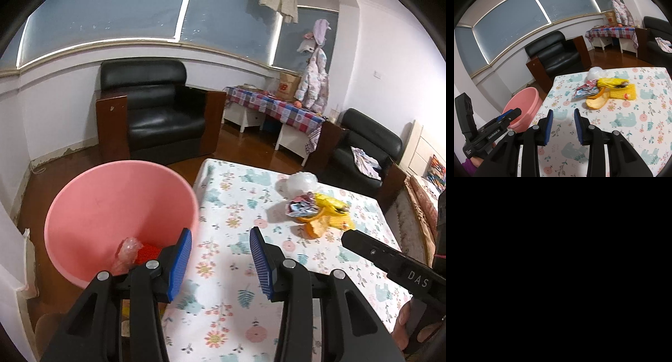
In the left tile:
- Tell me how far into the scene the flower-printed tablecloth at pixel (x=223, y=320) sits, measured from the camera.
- 5.5 inches
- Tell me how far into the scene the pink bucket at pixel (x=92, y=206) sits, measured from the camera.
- 9.7 inches
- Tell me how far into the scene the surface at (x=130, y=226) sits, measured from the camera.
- 12.7 inches
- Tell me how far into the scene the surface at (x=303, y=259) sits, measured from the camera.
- 8.6 inches
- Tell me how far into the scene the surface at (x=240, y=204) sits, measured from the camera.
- 11.4 inches
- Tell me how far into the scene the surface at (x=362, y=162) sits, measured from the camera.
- 42.5 inches
